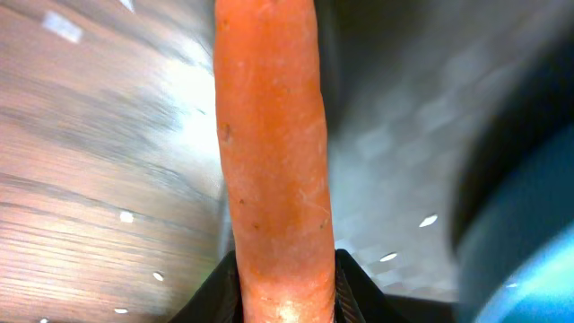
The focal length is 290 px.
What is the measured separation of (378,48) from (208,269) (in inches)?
5.32

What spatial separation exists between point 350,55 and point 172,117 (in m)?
0.067

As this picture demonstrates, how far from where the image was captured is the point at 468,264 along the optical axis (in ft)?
0.447

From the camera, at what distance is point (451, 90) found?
0.102 metres

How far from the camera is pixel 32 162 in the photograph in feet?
0.375

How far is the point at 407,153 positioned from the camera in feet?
0.383

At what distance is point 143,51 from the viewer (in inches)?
3.68

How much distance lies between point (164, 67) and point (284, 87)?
53 mm

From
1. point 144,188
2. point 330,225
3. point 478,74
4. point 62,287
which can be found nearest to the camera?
point 330,225

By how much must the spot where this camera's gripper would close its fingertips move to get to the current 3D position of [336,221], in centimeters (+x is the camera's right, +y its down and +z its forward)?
(2.3, -0.6, 4.2)

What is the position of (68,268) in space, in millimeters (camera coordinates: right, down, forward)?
(-117, 57, 153)

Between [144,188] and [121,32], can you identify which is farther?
[144,188]

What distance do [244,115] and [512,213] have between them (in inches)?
4.60

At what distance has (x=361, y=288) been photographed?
0.068 meters

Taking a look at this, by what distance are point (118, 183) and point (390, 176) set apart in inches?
4.53

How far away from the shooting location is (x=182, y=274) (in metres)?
0.159

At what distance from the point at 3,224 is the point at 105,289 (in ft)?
0.198

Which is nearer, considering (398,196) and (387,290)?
(398,196)

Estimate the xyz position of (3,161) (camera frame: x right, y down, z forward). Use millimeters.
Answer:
(-112, 0, 114)

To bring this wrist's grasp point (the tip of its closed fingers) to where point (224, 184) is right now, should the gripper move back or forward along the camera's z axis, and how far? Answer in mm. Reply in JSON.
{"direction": "forward", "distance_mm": 30}

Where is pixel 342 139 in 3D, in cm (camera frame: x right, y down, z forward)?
(2.0, -0.9, 11.3)

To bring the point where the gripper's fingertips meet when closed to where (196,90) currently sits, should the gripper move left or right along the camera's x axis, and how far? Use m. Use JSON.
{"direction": "left", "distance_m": 0.031}

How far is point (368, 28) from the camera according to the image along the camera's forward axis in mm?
91

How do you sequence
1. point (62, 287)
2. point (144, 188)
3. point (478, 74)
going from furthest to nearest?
point (62, 287) → point (144, 188) → point (478, 74)

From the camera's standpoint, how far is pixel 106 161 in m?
0.116

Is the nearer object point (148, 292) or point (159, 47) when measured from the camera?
point (159, 47)

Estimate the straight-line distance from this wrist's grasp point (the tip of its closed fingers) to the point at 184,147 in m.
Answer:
0.059
